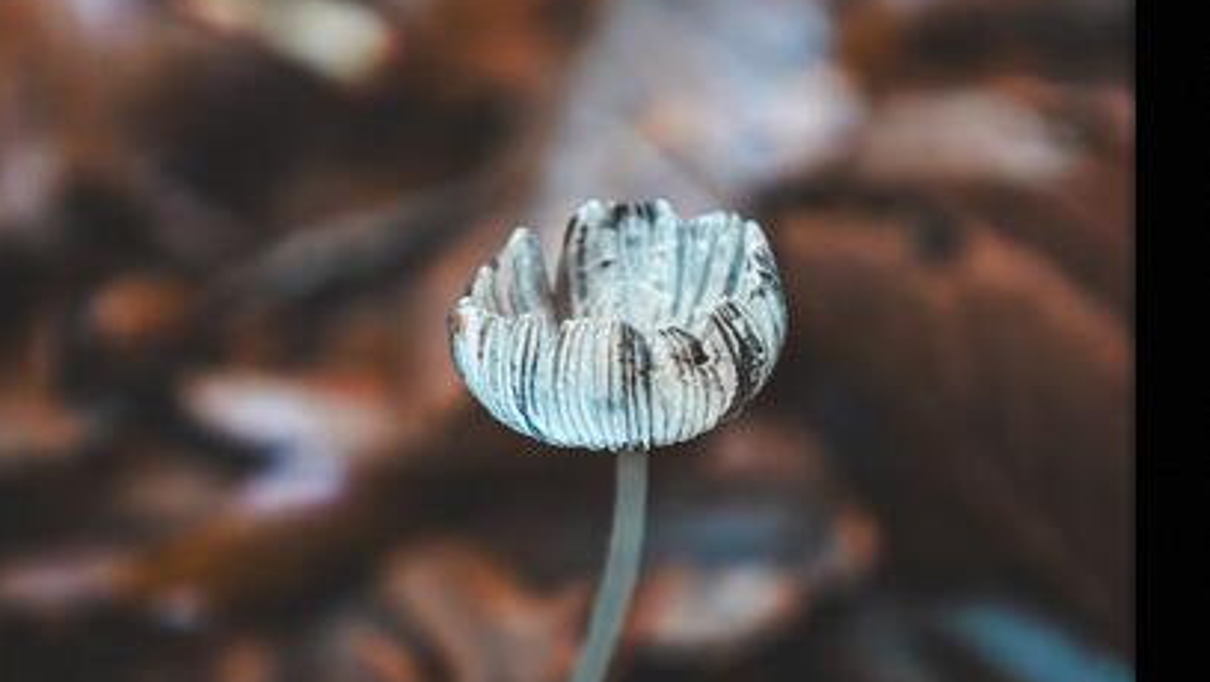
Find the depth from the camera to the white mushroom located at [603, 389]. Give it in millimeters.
164 millimeters.
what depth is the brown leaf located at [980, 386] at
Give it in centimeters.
18.3 centimeters.
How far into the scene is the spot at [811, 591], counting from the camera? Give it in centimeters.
18.3 centimeters.
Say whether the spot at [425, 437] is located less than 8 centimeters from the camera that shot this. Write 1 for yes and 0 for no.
0
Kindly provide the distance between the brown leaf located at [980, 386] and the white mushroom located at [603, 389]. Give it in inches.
1.4 inches.
